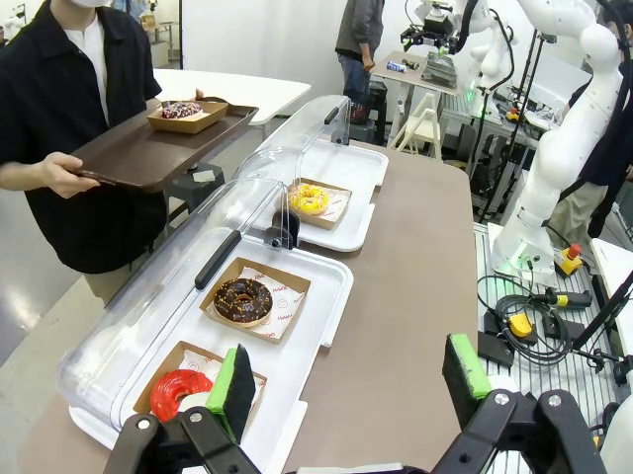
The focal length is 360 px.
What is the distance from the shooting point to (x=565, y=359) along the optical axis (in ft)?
2.34

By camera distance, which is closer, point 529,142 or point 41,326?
point 41,326

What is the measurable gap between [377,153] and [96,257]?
0.80 m

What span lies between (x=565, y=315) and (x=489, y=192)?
167.2cm

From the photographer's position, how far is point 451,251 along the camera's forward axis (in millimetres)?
751

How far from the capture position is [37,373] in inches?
47.29

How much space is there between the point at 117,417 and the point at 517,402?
0.32 metres

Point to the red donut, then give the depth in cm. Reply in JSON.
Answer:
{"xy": [178, 393], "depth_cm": 41.5}

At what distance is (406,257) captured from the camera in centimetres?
72.0

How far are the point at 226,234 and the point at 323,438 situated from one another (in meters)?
0.30

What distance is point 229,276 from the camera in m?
0.60

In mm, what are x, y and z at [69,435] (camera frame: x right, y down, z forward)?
(-346, 274, 366)

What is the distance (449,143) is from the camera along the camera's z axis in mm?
2743

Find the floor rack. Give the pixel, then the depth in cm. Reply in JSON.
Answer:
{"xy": [534, 316], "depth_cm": 80.9}

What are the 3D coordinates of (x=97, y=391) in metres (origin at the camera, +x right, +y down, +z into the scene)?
(-0.208, 0.143, 0.277)

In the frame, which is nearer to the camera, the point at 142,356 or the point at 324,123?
the point at 142,356

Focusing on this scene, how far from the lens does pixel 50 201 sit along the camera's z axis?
566mm

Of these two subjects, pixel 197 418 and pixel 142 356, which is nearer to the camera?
pixel 197 418

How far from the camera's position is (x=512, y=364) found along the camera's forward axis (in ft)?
2.28
